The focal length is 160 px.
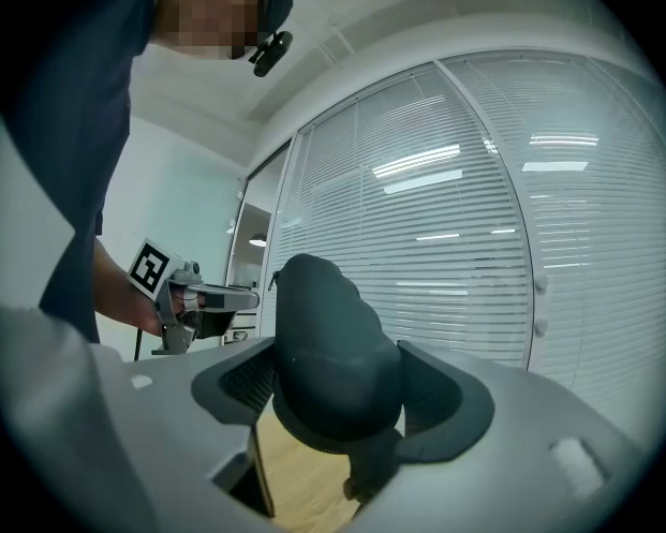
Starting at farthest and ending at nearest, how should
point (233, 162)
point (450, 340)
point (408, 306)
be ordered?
point (233, 162) → point (408, 306) → point (450, 340)

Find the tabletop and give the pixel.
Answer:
(305,490)

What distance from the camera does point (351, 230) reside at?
62.5 centimetres

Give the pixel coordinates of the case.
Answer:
(329, 355)

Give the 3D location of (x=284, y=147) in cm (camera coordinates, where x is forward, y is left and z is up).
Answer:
(123.2, 44.3, 107.3)

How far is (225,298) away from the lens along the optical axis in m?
0.20

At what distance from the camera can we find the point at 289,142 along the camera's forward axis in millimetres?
1183

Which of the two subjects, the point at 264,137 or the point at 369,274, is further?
the point at 264,137

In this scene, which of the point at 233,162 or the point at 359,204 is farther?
the point at 233,162

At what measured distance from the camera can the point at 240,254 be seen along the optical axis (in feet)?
6.67

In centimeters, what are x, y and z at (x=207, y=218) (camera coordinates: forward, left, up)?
(144.5, 134.5, 50.8)

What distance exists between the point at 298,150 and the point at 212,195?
112.6 cm

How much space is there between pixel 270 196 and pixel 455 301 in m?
2.26

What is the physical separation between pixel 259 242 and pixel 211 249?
0.73 metres

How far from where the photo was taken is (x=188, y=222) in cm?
130.7

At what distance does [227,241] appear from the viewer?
5.362 feet

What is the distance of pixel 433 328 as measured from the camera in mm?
384

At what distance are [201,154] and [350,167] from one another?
1.81 metres

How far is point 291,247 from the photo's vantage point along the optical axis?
0.85m
